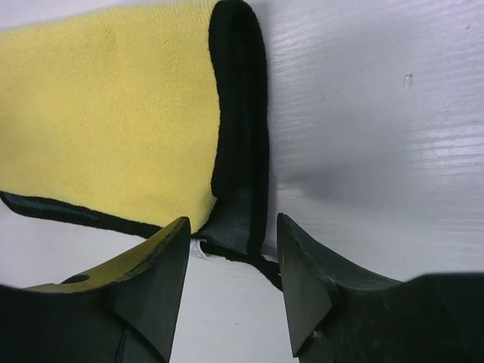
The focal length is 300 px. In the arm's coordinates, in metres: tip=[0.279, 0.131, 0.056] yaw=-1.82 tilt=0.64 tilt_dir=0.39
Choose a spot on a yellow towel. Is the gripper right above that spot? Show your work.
Yellow towel: pixel (110, 113)
Where the gripper would land: (253, 201)
Offset right in the image ≈ -0.099 m
Offset up in the image ≈ 0.045 m
Image right, in the arm's axes = (cos(yaw), sin(yaw)) = (cos(-1.82), sin(-1.82)) = (-0.247, -0.969)
Image up, in the arm's axes = (-sin(yaw), cos(yaw)) = (0.969, -0.247)
Move = offset right × image right + offset up × image up = -0.099 × (-0.247, -0.969) + 0.045 × (0.969, -0.247) = (0.068, 0.085) m
Target = tip + move = (0.279, 0.131) + (0.068, 0.085) = (0.347, 0.216) m
Length of the move = √(0.068² + 0.085²) = 0.109 m
Lined up (within 0.02 m)? 0.109 ≥ 0.02, so no
